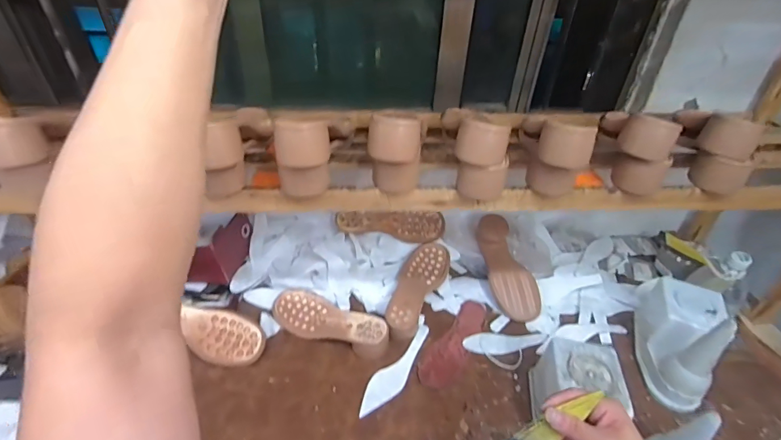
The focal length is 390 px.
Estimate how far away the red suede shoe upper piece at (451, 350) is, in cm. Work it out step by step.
Opposite edges: (477, 302), (428, 386)
True span ~ 18.3 cm
Span in the image = sqrt((477 - 428)**2 + (386 - 302)**2) = 97 px
Distance = focal length * true span / span in the image = 390 * 18.3 / 97 = 73.6 cm
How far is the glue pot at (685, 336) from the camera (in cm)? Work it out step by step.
Opposite edges: (685, 281), (685, 412)
True span ~ 22.2 cm
Span in the image = 412 - 281 = 131 px
Distance = focal length * true span / span in the image = 390 * 22.2 / 131 = 66.1 cm
